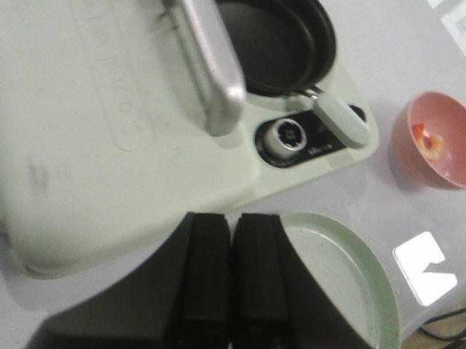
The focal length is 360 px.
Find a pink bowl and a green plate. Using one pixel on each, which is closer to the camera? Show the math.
Pink bowl: pixel (435, 110), depth ≈ 48.6 cm
Green plate: pixel (346, 269), depth ≈ 37.2 cm
Compare the depths: 37.2 < 48.6
Closer to the camera: green plate
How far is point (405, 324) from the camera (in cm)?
37.8
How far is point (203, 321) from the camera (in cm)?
7.2
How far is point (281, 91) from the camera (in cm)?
34.4
